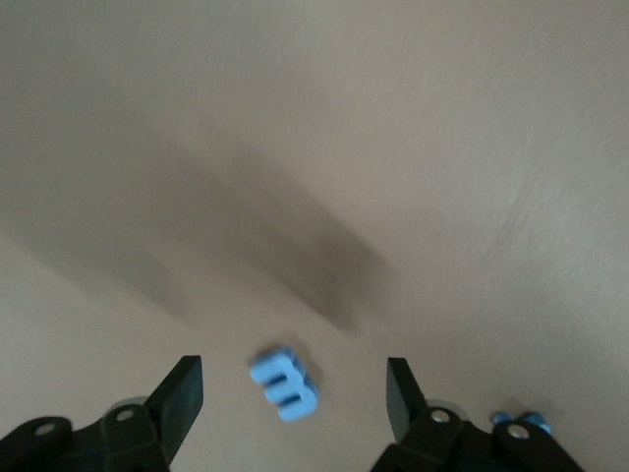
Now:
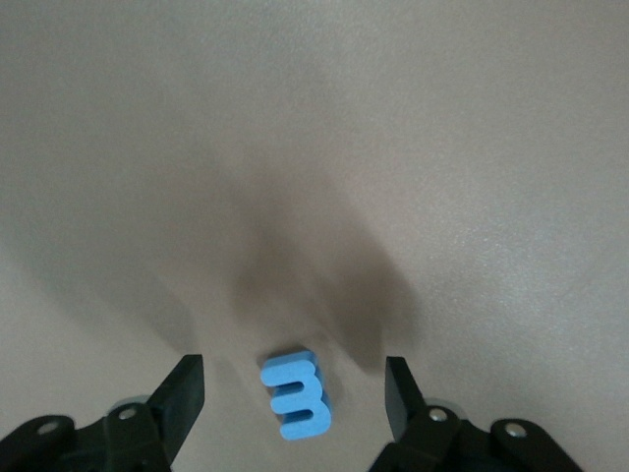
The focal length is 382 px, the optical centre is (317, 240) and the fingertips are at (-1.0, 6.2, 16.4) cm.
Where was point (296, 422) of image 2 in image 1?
[288, 406]
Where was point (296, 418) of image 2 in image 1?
[288, 403]
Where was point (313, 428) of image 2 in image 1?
[303, 408]
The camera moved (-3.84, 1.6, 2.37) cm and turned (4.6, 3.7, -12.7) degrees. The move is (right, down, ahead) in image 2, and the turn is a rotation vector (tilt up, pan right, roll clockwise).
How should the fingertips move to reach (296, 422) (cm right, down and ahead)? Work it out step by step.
Same point in image 1: (288, 406)
Lens distortion: small
Without the rotation = (288, 406) rotated by (-4.6, -3.7, 12.7) degrees = (220, 432)
Disparity in x = 220 − 296 = -76 px
Pixels from centre = 220 − 317 = -97 px
Depth = (focal length × move right − pixels from centre × move ahead) / disparity = (382 × (-3.84) − (-97) × 2.37) / (-76) = (-1466.88 − (-229.89)) / (-76) = -1236.99 / (-76) = 16.3 cm
Right of the camera = (x − centre x) × depth / focal length = (296 − 317) × 16.3 / 382 = -0.9 cm
Down from the camera = (y − centre y) × depth / focal length = (422 − 240) × 16.3 / 382 = 7.8 cm
Offset = (right, down, depth) − fingertips = (-0.9, 7.8, 16.3) − (-1.0, 6.2, 16.4) = (0.1, 1.6, -0.1) cm
Would the fingertips close on that exact spot? maybe
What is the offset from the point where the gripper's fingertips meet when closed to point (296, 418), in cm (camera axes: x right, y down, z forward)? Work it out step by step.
Same point in image 1: (288, 403)
Lens distortion: small
Without the rotation = (288, 403) rotated by (-4.6, -3.7, 12.7) degrees = (221, 428)
Disparity in x = 221 − 296 = -75 px
Pixels from centre = 221 − 317 = -96 px
Depth = (focal length × move right − pixels from centre × move ahead) / disparity = (382 × (-3.84) − (-96) × 2.37) / (-75) = (-1466.88 − (-227.52)) / (-75) = -1239.36 / (-75) = 16.5 cm
Right of the camera = (x − centre x) × depth / focal length = (296 − 317) × 16.5 / 382 = -0.9 cm
Down from the camera = (y − centre y) × depth / focal length = (418 − 240) × 16.5 / 382 = 7.7 cm
Offset = (right, down, depth) − fingertips = (-0.9, 7.7, 16.5) − (-1.0, 6.2, 16.4) = (0.1, 1.5, 0.1) cm
Would the fingertips close on that exact spot? maybe
